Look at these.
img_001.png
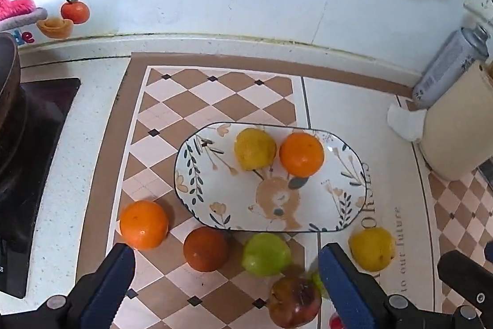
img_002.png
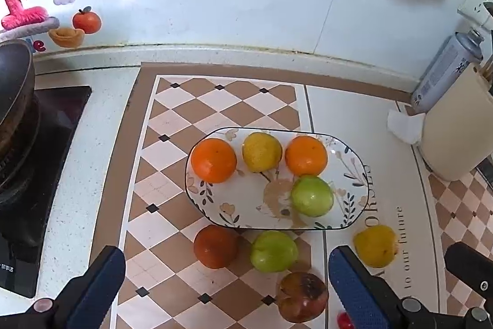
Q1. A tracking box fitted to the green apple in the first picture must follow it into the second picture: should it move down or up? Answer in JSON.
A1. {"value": "up"}

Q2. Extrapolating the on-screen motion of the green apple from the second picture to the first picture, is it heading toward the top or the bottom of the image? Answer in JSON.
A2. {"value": "the bottom"}

